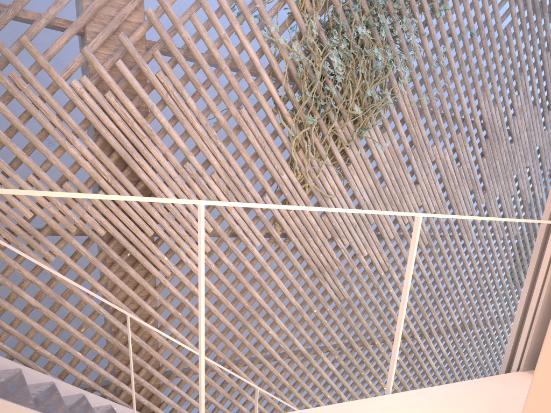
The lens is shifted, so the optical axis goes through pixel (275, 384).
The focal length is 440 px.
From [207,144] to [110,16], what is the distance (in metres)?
0.59

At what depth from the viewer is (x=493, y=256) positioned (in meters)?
3.76

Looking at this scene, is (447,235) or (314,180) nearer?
(314,180)

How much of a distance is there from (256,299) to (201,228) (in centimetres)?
174

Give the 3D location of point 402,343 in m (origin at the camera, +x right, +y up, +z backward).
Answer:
(0.99, 0.32, -3.48)

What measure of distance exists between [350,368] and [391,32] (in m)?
2.04

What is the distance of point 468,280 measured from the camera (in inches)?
148

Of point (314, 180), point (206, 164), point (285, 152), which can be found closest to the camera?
point (206, 164)

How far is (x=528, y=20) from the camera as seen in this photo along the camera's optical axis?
9.89 feet

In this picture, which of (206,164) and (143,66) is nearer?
(143,66)

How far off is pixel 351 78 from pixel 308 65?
0.32m

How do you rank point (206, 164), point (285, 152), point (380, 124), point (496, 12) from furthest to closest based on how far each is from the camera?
point (380, 124) > point (285, 152) > point (496, 12) > point (206, 164)

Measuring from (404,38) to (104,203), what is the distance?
196 cm

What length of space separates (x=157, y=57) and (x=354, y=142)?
1193 mm

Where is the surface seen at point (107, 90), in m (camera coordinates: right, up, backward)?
(-0.72, 1.26, -1.90)

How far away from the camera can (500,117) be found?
319cm

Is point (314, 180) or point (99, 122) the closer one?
point (99, 122)

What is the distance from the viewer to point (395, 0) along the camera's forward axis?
246 centimetres

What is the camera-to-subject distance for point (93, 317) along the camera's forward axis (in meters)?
2.16

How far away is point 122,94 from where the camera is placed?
73.0 inches

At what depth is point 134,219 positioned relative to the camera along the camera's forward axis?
2.06 m

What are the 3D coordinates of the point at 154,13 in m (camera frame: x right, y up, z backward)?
(-0.50, 1.52, -1.82)

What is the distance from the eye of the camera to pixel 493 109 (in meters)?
3.10
